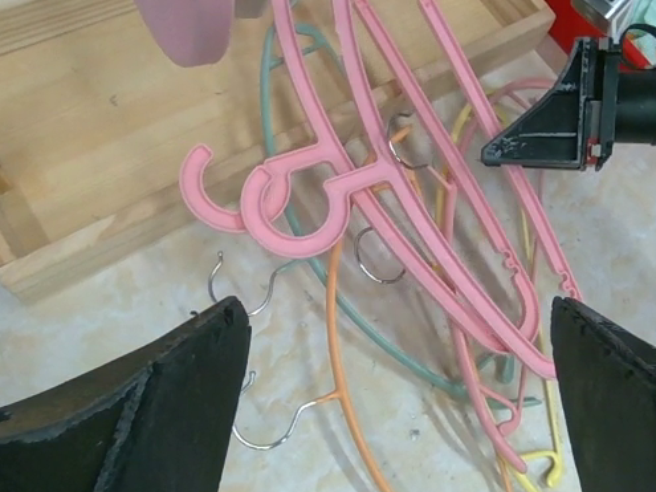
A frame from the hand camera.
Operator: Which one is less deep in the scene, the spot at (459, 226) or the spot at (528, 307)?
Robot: spot at (528, 307)
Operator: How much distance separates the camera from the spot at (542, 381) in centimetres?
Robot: 49
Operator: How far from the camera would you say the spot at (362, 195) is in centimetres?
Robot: 44
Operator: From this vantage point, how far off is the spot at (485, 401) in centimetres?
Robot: 44
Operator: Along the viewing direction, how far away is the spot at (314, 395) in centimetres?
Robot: 47
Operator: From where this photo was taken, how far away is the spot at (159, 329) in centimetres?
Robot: 48
